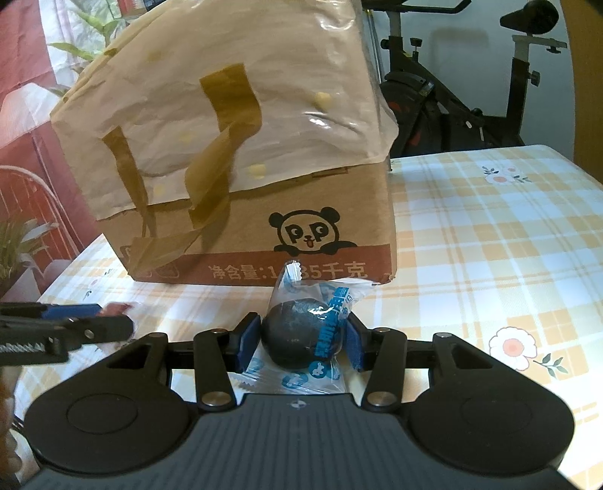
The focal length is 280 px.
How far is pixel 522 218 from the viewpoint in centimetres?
19.3

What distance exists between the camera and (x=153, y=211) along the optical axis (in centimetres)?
19.9

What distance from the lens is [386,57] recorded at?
4.194 ft

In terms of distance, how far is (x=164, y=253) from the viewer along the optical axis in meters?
0.17

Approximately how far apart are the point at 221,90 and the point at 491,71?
130.4cm

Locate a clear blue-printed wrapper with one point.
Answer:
[301, 335]

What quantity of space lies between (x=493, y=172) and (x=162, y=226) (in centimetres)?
36.1

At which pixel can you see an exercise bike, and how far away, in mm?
(452, 98), 879 mm

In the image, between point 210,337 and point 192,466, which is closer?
point 192,466

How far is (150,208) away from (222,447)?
20.1 centimetres

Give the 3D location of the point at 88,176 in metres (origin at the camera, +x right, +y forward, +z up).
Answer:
(-0.203, 0.207, 0.069)

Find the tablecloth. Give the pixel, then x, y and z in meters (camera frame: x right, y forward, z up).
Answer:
(490, 245), at (0.150, 0.183, 0.002)

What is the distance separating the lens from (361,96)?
119mm

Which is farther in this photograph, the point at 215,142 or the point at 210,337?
the point at 215,142

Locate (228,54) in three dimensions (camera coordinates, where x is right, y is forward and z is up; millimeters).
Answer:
(-37, 116, 100)

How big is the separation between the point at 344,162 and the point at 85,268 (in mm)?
478

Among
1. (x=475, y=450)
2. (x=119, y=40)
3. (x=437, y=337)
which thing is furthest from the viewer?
(x=119, y=40)

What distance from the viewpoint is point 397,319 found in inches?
6.34

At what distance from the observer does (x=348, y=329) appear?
11.5 centimetres

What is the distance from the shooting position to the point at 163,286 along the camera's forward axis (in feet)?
0.88
